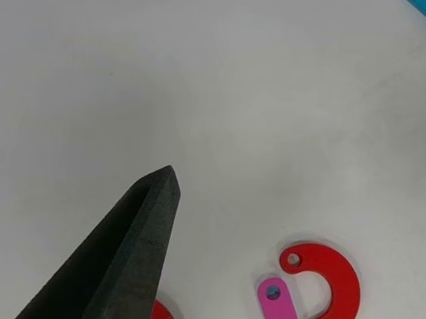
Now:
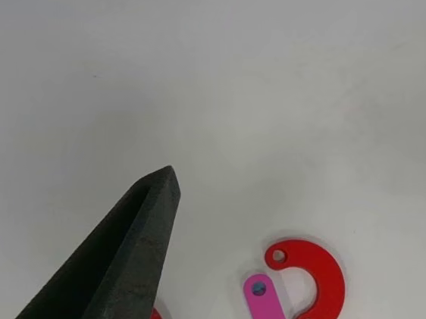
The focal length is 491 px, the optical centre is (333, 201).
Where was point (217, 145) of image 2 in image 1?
[233, 147]
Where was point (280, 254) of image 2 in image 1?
[295, 257]
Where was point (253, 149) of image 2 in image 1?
[270, 151]
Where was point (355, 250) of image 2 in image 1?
[370, 255]
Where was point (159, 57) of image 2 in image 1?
[177, 57]
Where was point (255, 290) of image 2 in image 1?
[269, 294]
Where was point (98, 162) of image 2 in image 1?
[114, 162]
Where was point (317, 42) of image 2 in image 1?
[335, 43]
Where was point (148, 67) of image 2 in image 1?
[166, 67]
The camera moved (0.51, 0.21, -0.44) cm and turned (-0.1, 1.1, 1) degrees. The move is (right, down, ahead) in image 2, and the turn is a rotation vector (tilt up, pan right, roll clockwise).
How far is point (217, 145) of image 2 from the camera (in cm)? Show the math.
Same point in image 1: (233, 147)
Lens distortion: small
Without the rotation = (233, 147) rotated by (0.1, -1.1, -1) degrees = (222, 148)
Shift in x = 222 - 217 = 5 px, too small to triangulate
Depth ≈ 34.2 cm
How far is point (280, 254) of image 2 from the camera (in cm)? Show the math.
Same point in image 1: (295, 257)
Lens distortion: small
Without the rotation = (295, 257) rotated by (0.1, -1.1, -1) degrees = (286, 257)
Shift in x = 286 - 280 = 6 px, too small to triangulate
Depth ≈ 33.8 cm
